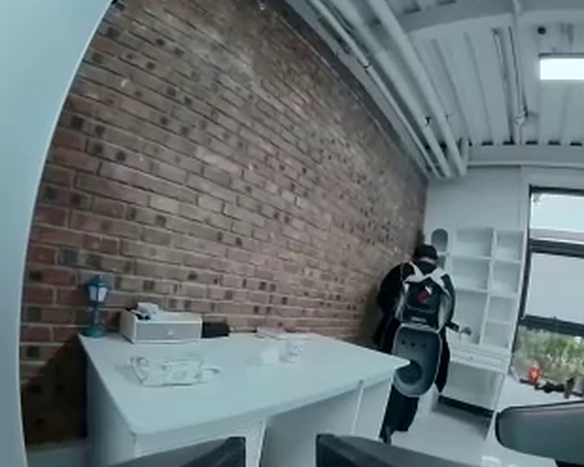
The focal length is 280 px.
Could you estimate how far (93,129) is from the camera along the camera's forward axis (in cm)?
78.9

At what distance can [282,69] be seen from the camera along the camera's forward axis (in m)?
1.44

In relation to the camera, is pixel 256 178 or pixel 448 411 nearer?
pixel 256 178

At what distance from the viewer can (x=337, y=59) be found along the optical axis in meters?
1.84

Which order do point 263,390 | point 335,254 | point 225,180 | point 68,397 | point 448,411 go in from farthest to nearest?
point 448,411
point 335,254
point 225,180
point 68,397
point 263,390

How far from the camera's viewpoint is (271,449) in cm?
111.9

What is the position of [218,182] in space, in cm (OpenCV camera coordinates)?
(-29.3, -21.0, 114.7)

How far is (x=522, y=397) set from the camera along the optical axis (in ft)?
6.63

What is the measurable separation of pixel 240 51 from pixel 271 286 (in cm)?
110.1

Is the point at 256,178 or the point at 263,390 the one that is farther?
the point at 256,178

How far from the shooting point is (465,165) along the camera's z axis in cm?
295.6

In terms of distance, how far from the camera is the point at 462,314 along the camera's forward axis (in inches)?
99.89

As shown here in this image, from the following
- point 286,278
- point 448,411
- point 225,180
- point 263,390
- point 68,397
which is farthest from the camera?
point 448,411

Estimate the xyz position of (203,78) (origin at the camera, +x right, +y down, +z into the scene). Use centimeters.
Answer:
(-34.2, -62.8, 109.1)

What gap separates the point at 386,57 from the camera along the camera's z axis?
5.734 ft

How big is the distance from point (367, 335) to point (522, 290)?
1.96 metres

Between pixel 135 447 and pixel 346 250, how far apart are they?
5.596ft

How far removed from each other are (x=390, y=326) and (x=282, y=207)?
108.1 centimetres

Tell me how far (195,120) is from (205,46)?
33.6 cm

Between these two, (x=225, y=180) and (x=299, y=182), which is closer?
(x=225, y=180)

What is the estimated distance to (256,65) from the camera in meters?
1.30

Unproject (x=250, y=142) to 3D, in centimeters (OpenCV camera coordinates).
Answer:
(-18.1, -40.7, 127.9)

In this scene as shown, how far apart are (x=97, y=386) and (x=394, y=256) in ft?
8.20
